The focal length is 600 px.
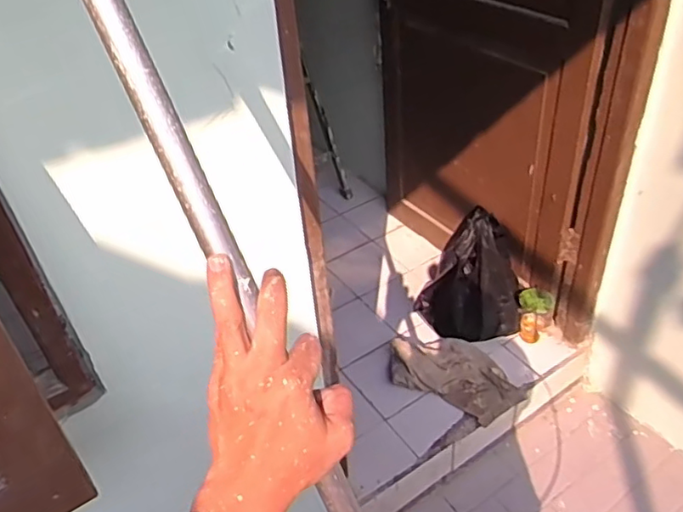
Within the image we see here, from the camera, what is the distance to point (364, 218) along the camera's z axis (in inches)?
89.20

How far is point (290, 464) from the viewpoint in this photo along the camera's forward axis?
0.381m

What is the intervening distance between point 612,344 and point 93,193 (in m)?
1.493

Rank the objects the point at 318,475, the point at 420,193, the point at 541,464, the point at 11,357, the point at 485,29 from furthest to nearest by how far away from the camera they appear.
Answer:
1. the point at 420,193
2. the point at 541,464
3. the point at 485,29
4. the point at 11,357
5. the point at 318,475

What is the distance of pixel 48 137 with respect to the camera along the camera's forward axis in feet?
2.036

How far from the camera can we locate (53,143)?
2.055 ft

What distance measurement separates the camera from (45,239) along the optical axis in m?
0.683

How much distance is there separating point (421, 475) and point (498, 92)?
1.027 m

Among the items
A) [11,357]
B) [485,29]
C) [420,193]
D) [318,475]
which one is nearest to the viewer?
[318,475]

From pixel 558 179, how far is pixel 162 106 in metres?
1.320

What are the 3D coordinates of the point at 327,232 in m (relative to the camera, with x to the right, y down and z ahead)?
(-0.051, -0.088, 2.209)

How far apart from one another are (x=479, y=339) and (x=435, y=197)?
1.675 feet

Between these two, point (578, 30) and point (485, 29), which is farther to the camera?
point (485, 29)

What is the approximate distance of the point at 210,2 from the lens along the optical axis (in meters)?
0.637

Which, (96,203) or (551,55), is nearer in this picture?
(96,203)

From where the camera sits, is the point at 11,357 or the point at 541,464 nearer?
the point at 11,357

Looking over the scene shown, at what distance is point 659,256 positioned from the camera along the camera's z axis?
1436 mm

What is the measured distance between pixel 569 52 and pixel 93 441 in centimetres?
129.6

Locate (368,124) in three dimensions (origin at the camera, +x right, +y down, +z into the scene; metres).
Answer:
(0.106, -0.520, 2.354)

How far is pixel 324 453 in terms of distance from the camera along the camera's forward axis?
1.272 ft

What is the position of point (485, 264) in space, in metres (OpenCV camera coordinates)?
(0.391, 0.023, 1.618)

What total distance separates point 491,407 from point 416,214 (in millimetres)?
773

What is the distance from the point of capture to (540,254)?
1.674 m
